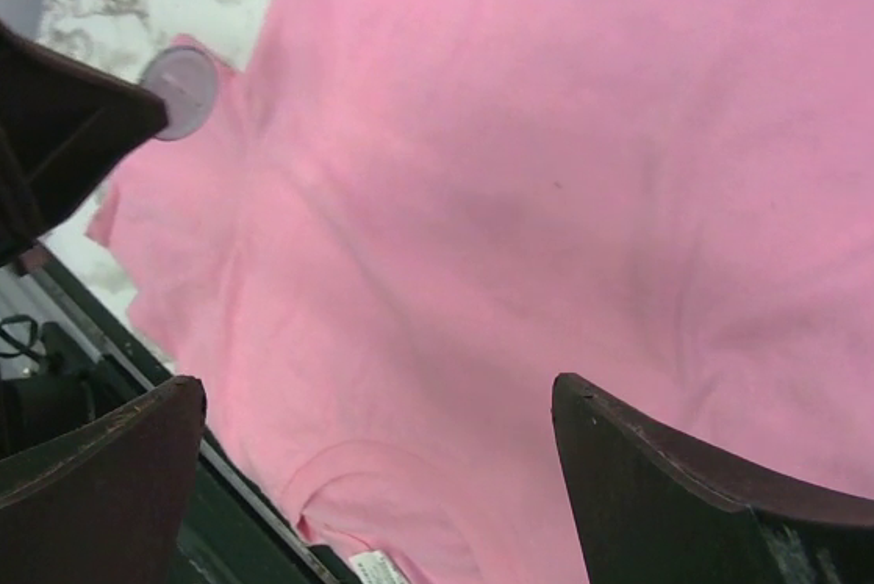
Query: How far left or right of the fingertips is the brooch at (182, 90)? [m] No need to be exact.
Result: Roughly 0.09 metres to the left for the brooch at (182, 90).
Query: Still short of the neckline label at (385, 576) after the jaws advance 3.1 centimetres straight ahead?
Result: no
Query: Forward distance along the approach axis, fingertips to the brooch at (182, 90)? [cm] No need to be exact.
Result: Estimated 16 centimetres.
